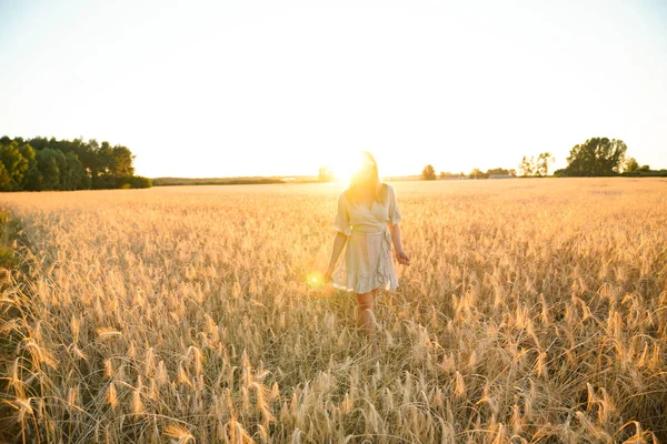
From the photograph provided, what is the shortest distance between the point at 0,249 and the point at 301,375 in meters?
7.04

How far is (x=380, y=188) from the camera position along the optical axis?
321 centimetres

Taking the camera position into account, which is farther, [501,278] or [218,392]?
[501,278]

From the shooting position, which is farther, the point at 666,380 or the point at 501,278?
the point at 501,278

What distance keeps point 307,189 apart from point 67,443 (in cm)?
3908

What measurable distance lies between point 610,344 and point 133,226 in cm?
964

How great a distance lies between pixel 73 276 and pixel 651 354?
5464 millimetres

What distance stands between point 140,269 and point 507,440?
3.96m

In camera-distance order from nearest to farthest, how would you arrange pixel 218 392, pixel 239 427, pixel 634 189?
1. pixel 239 427
2. pixel 218 392
3. pixel 634 189

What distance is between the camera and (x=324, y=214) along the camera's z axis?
12.3 meters

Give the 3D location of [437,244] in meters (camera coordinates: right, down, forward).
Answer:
(1.70, 0.37, 5.97)

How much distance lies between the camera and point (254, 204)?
17109 mm

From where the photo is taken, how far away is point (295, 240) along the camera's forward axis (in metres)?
7.21

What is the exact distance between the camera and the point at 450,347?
2.56 metres

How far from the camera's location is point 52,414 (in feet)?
7.09

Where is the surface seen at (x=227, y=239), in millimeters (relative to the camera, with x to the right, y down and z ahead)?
(-1954, 317, 6738)

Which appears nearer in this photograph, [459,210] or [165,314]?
[165,314]

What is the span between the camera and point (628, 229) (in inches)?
284

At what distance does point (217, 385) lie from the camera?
202 centimetres

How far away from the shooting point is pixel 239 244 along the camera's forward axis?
6324mm

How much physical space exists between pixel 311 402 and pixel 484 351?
1093 mm

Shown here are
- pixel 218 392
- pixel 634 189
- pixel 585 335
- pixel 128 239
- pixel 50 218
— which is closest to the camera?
pixel 218 392

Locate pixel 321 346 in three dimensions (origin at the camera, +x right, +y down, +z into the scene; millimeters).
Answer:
(-86, 921, 2697)
